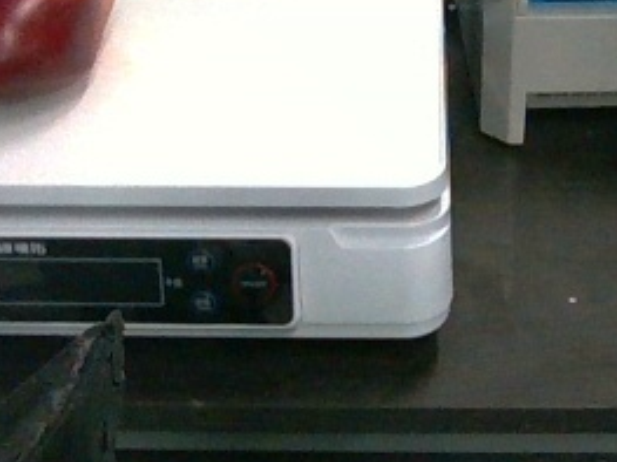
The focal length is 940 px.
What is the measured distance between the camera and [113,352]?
102 mm

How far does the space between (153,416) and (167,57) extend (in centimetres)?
17.0

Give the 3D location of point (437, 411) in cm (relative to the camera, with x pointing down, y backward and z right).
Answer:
(7.2, -38.5, 5.2)

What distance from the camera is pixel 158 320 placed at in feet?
1.268

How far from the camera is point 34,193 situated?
375mm

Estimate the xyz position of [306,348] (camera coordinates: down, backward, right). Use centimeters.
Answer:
(5.0, -41.5, 0.0)

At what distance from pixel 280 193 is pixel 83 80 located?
0.439 ft

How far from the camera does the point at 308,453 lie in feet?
1.338

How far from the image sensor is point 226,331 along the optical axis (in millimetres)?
391

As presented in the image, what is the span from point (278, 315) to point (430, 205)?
7.4 cm

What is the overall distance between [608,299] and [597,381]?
0.176 feet

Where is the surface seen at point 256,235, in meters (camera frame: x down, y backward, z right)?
(0.001, -0.372, -0.019)

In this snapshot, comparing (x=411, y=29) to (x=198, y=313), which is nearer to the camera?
(x=198, y=313)

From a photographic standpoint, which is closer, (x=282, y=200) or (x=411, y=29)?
(x=282, y=200)

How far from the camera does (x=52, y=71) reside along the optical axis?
40.5cm

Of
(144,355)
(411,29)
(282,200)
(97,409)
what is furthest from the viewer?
(411,29)

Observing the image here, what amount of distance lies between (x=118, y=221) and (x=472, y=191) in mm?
212

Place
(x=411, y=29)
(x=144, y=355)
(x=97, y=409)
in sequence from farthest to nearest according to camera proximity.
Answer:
(x=411, y=29)
(x=144, y=355)
(x=97, y=409)

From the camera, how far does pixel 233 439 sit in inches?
15.79

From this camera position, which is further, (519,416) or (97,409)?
(519,416)

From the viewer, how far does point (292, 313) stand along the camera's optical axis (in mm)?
381

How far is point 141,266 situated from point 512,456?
0.563 ft

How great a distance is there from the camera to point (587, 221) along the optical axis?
48.1 centimetres
